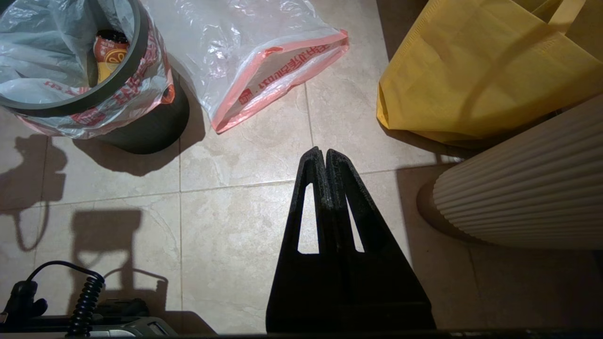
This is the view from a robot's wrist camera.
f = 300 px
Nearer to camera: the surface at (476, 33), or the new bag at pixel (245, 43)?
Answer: The surface at (476, 33) is in front.
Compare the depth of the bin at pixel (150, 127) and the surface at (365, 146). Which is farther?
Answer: The surface at (365, 146) is deeper.
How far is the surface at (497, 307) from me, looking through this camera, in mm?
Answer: Around 621 mm.
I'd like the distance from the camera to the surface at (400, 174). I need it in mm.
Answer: It's roughly 683 mm from the lens.
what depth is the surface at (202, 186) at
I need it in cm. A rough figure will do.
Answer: Looks like 67 cm.
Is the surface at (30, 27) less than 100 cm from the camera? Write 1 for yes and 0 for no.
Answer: 1
